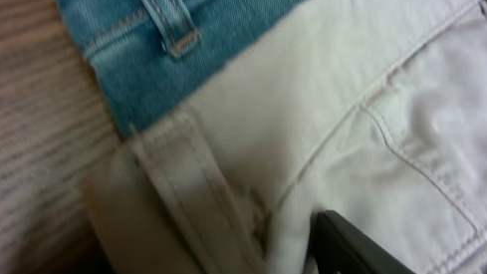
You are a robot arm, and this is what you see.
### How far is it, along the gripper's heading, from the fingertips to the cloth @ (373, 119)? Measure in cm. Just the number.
2.5

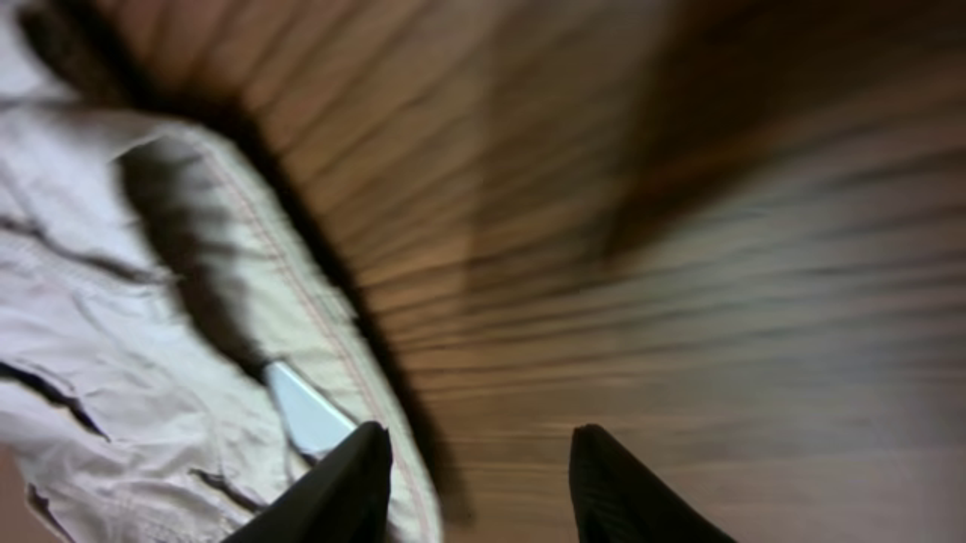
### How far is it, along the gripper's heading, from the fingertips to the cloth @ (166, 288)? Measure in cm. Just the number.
5.6

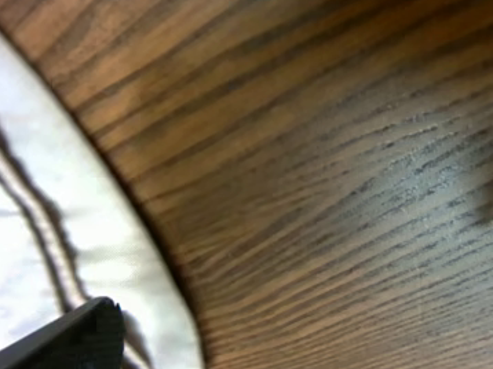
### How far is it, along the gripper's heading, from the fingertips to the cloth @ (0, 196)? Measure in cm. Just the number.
4.0

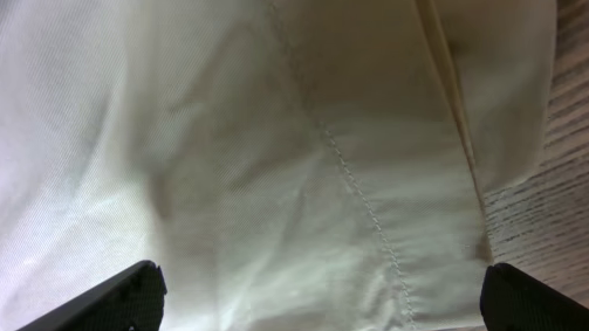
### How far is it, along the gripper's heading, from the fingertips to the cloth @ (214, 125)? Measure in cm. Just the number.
2.8

